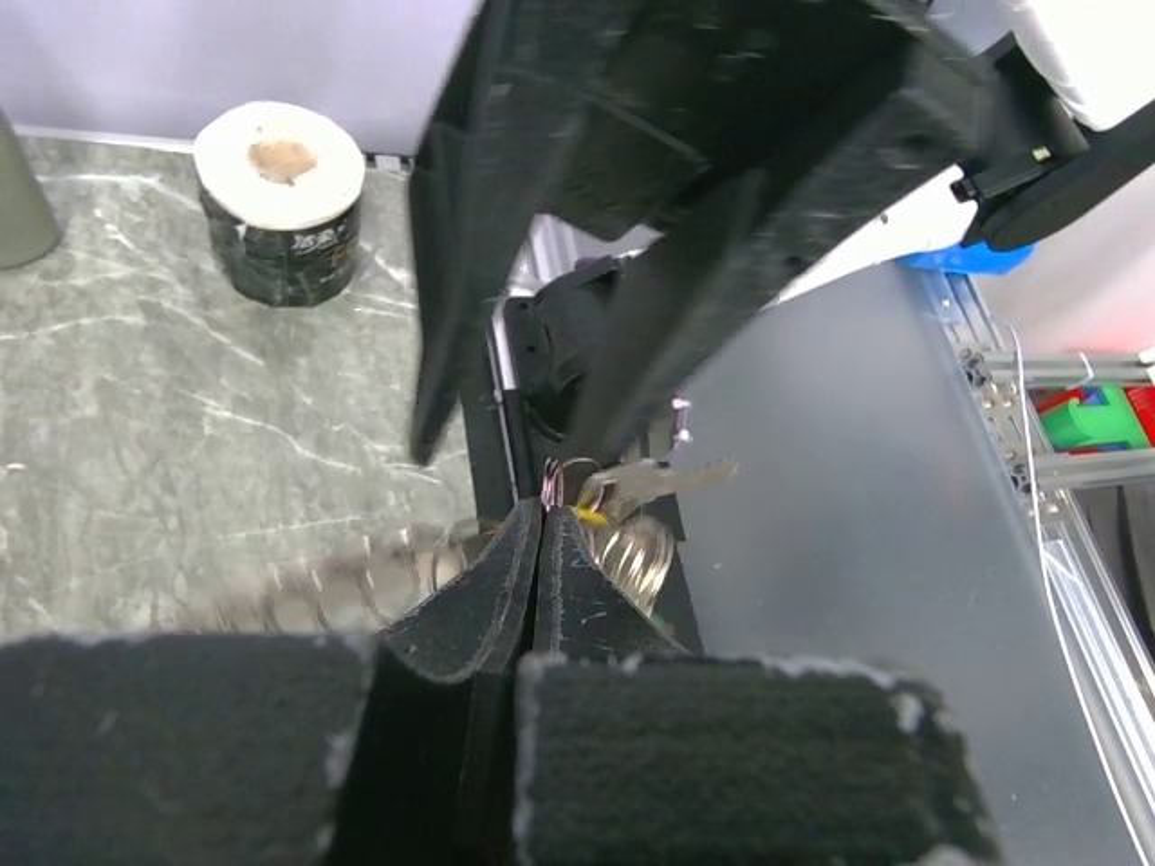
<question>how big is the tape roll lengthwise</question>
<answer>0.134 m</answer>
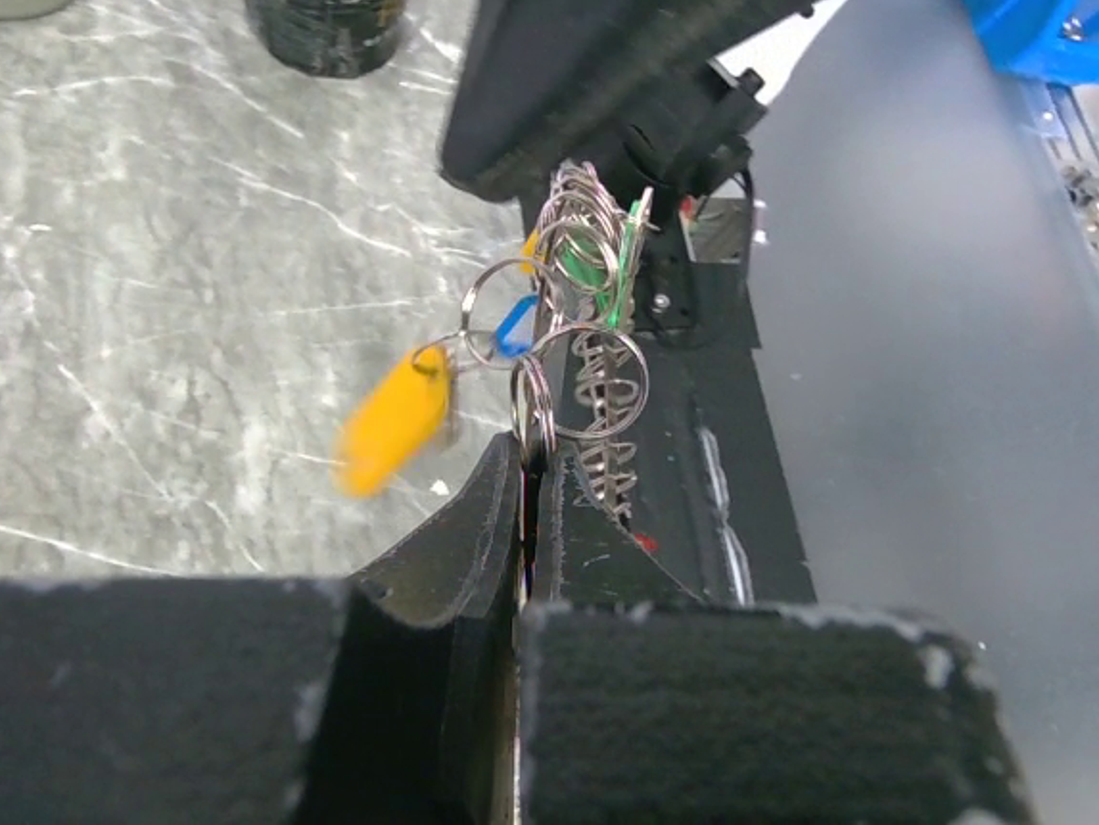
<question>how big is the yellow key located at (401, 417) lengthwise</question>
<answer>0.088 m</answer>
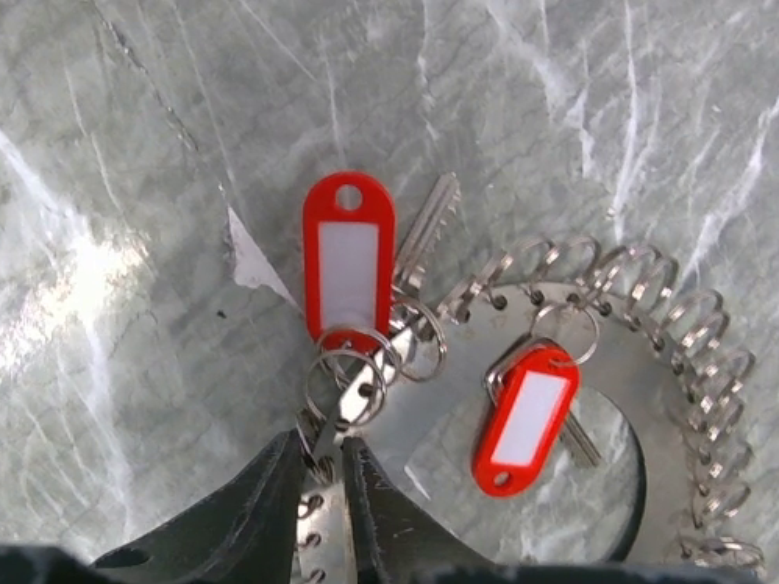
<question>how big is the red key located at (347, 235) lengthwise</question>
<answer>0.043 m</answer>
